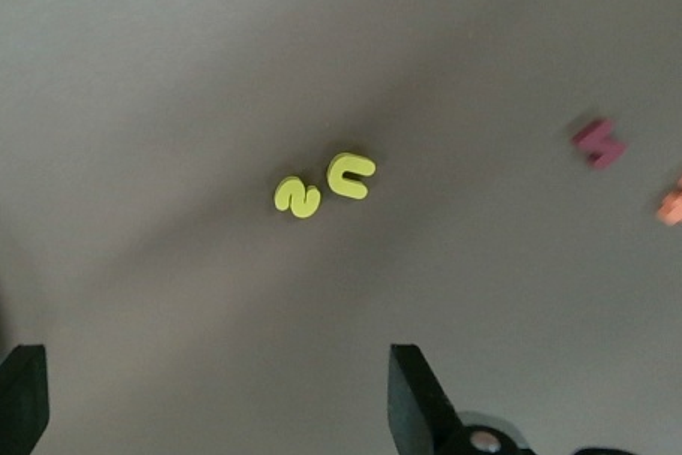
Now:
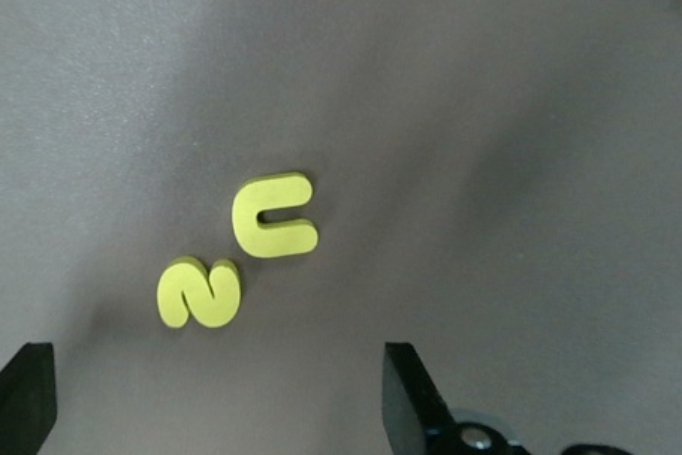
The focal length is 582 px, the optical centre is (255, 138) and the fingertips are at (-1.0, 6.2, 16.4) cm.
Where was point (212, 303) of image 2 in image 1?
[303, 205]
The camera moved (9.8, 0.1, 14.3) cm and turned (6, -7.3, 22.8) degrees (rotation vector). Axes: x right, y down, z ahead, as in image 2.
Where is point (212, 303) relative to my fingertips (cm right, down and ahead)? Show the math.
Match in image 1: (303, 205)
Lens distortion: small
Without the rotation = (303, 205) rotated by (-6, 7.3, -22.8) degrees = (414, 228)
Disparity in x = 414 - 212 = 202 px
Pixels from centre = 414 - 255 = 159 px
Depth = (focal length · move right - pixels from centre · move ahead) / disparity = (582 · 9.8 - 159 · 14.3) / 202 = (5703.6 - 2273.7) / 202 = 3429.9 / 202 = 17.0 cm
Right of the camera = (x - centre x) · depth / focal length = (212 - 255) · 17.0 / 582 = -1.3 cm
Down from the camera = (y - centre y) · depth / focal length = (303 - 138) · 17.0 / 582 = 4.8 cm
Offset = (right, down, depth) - fingertips = (-1.3, 4.8, 17.0) - (-1.0, 6.2, 16.4) = (-0.3, -1.4, 0.6) cm
Between the fingers? maybe
